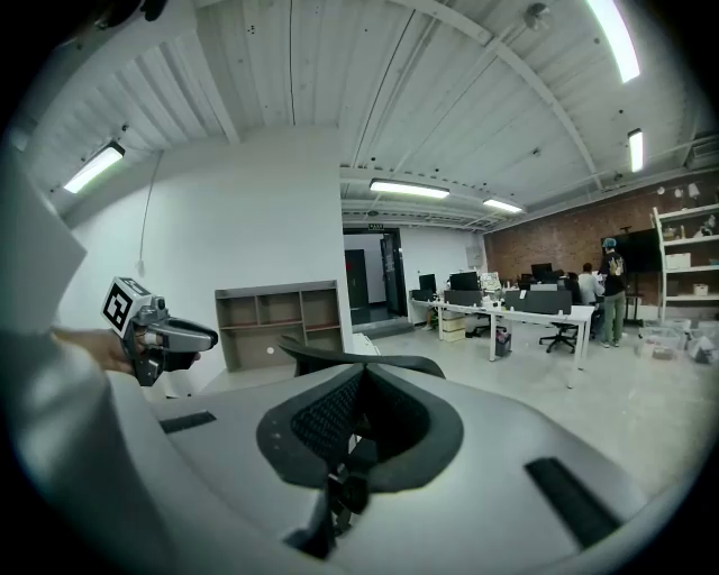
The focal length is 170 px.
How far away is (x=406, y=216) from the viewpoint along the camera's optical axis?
4.25 m

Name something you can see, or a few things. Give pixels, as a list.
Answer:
- headrest [361, 363]

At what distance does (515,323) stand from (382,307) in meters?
3.24

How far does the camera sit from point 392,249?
15.387 ft

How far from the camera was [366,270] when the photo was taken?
15.489ft

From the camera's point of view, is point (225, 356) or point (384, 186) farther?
point (384, 186)

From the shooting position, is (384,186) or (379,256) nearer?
(384,186)

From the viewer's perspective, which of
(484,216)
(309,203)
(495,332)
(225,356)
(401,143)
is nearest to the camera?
(225,356)

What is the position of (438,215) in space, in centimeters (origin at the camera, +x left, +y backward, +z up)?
(-209.6, -422.9, 188.4)

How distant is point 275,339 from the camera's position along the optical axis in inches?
47.61

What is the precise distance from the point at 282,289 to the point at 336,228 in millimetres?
649

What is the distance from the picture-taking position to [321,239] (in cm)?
133.0

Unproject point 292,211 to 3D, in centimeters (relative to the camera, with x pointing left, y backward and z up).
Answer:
(57.1, -128.5, 59.7)

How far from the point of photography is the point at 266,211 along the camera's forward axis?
123.6cm

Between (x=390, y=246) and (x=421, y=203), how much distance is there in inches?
63.62

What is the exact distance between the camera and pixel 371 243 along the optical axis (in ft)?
15.60

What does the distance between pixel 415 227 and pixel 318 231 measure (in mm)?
4094

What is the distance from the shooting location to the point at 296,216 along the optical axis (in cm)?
129.0
